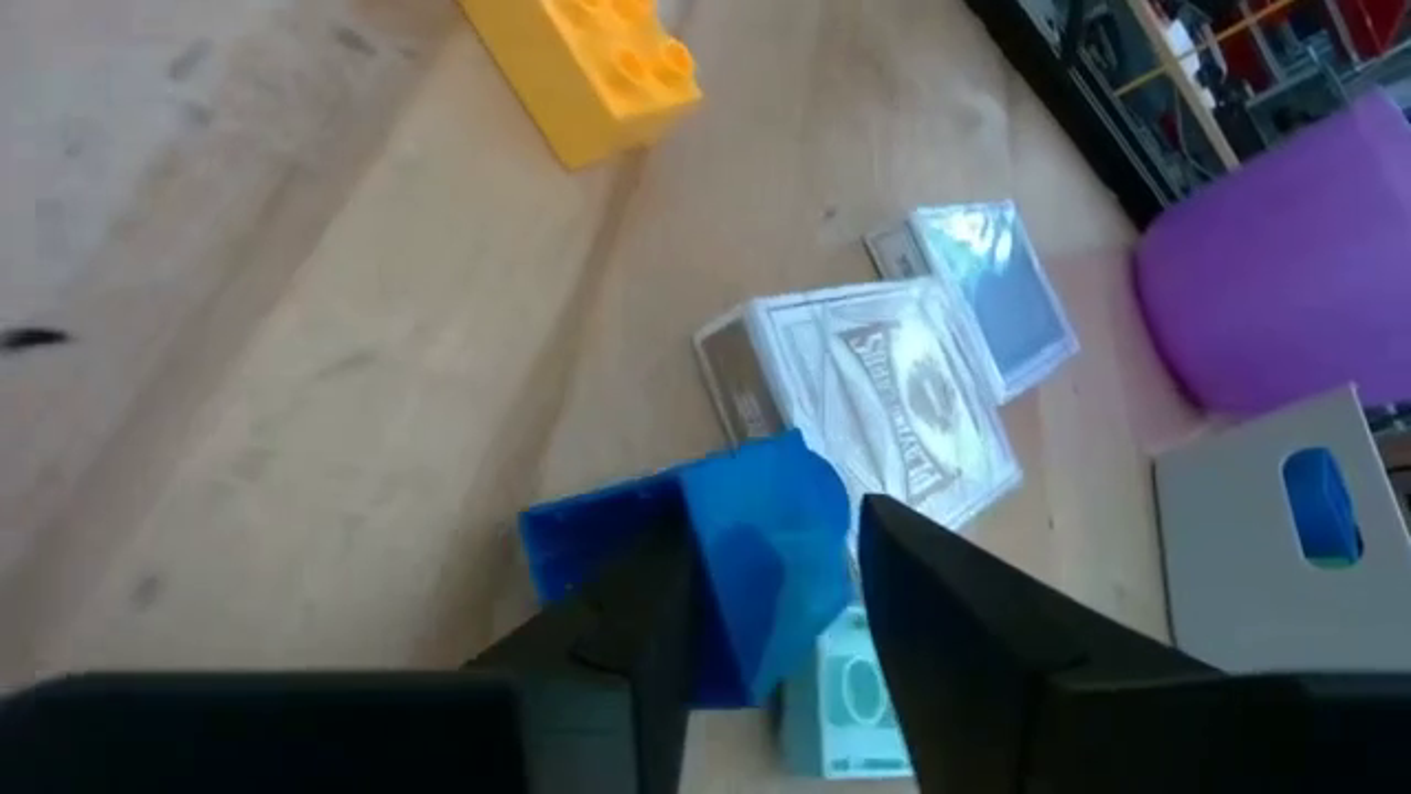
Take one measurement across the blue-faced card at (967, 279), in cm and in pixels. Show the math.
Real size ≈ 6.4 cm
Opposite edges: (931, 207), (1023, 391)
Size in the image = √((1023 - 931)² + (391 - 207)²) = 206 px
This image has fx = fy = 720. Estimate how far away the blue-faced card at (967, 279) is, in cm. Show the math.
Depth = focal length × real size / size in the image = 720 × 6.4 / 206 = 22.4 cm
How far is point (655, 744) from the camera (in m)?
0.069
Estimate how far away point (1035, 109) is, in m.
0.420
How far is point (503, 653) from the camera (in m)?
0.060
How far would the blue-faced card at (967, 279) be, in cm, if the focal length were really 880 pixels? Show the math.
Depth = focal length × real size / size in the image = 880 × 6.4 / 206 = 27.3 cm
